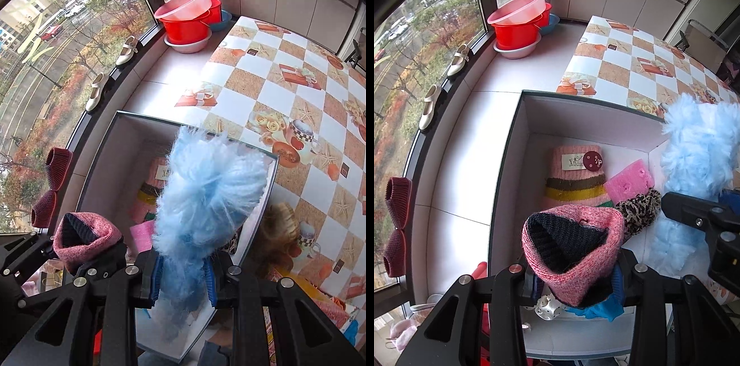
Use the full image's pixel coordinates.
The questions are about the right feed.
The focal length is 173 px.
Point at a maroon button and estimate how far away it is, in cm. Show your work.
Location: (593, 161)
Opposite edges: (592, 150), (592, 171)
Size in the image = 171 − 150 = 21 px
True size ≈ 2.9 cm
Distance from the camera = focal length × true size / size in the image = 173 × 2.9 / 21 = 23.9 cm
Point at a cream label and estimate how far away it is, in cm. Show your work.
Location: (572, 162)
Opposite edges: (562, 162), (582, 161)
Size in the image = √((582 − 562)² + (162 − 161)²) = 20 px
True size ≈ 2.8 cm
Distance from the camera = focal length × true size / size in the image = 173 × 2.8 / 20 = 24.2 cm
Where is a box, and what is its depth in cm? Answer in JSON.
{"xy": [514, 146], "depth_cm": 17.5}
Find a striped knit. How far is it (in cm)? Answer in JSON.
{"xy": [575, 180], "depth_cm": 23.4}
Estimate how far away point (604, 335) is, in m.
0.17
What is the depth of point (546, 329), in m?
0.17
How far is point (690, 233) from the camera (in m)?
0.10
